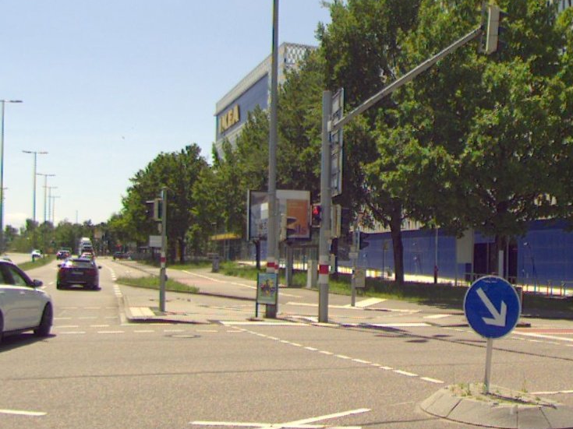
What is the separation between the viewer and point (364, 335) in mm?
15582

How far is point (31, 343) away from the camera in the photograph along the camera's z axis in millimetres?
12866

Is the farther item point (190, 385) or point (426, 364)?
point (426, 364)

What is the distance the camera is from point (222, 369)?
32.2 ft

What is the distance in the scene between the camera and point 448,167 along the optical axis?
3307 centimetres

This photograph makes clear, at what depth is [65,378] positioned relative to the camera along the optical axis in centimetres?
929

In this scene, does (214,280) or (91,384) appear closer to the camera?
(91,384)

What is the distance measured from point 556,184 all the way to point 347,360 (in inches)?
938

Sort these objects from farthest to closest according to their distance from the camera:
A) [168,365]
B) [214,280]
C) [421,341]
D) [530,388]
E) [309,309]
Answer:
[214,280] → [309,309] → [421,341] → [168,365] → [530,388]

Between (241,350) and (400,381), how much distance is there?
3836 millimetres

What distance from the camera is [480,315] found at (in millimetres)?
7291

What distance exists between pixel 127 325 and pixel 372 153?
27544mm

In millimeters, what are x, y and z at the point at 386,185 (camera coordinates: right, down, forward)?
(5124, -1417, 38979)

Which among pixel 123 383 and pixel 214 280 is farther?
pixel 214 280

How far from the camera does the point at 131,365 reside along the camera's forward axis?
33.4 feet

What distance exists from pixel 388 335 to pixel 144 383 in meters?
7.51

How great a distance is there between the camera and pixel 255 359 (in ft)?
36.0

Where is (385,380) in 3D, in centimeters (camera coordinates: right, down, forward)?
(119, 191, 903)

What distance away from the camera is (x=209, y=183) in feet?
228

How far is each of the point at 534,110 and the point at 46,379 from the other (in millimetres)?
26767

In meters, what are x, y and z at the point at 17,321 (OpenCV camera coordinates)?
(-4.67, 1.80, 13.83)

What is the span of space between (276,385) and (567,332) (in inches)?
455

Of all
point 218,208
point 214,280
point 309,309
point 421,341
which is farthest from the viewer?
point 218,208
